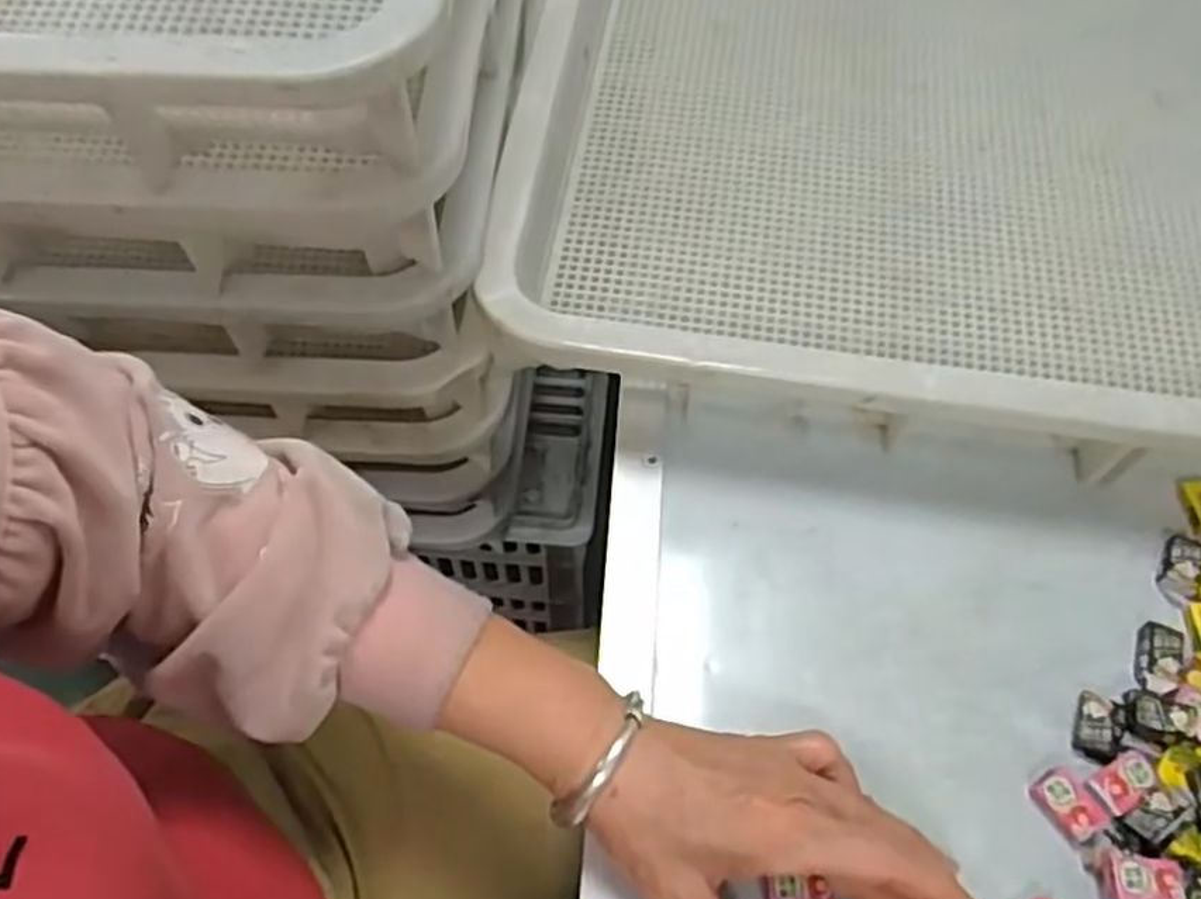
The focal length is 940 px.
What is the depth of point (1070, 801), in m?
0.380
